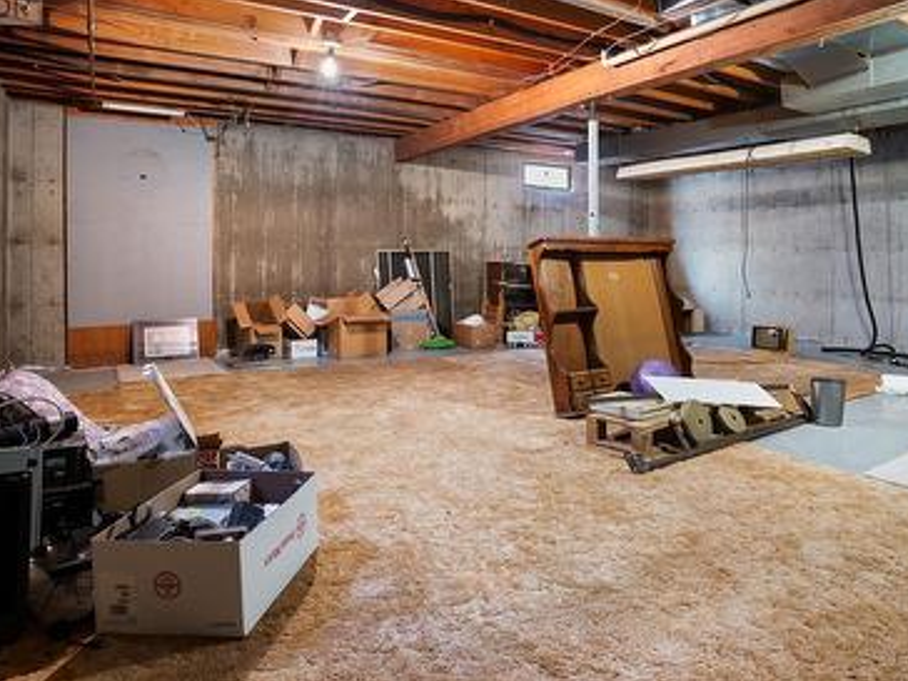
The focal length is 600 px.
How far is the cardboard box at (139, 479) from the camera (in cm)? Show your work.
Opposite edges: (96, 481), (198, 466)
Real size ≈ 37.6 cm
Size in pixels = √((198 - 96)² + (481 - 466)²) = 103 px
Distance from the camera = focal length × real size / size in pixels = 600 × 37.6 / 103 = 219.0 cm
